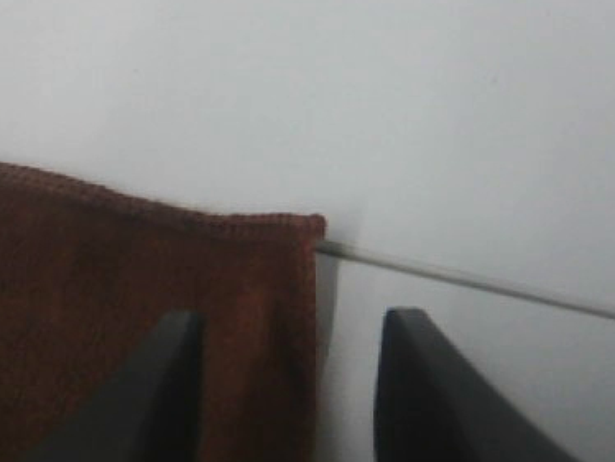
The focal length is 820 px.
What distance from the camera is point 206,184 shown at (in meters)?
0.152

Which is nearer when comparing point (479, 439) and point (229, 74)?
point (479, 439)

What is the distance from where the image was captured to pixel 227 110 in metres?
0.155

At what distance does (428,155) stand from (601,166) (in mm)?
31

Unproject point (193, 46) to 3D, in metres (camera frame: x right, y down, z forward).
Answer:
(-0.023, -0.037, 0.162)

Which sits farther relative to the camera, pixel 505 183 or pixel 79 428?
pixel 505 183

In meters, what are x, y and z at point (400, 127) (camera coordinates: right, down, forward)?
(0.017, -0.019, 0.152)

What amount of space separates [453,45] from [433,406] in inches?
3.54

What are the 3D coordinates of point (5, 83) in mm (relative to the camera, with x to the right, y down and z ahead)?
(-60, -29, 161)

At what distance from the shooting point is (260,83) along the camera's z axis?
0.158 m

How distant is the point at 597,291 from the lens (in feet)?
0.460

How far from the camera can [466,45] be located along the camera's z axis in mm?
162

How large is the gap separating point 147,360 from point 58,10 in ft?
0.317

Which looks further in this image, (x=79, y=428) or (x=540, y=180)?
(x=540, y=180)

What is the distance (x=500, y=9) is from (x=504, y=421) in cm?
10.3

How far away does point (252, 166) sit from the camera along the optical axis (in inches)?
5.94

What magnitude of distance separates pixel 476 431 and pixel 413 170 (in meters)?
0.069

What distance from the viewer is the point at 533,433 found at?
0.088 meters

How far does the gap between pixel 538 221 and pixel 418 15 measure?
0.050 meters

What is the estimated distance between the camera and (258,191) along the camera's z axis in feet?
0.493

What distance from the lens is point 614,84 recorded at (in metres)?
0.157
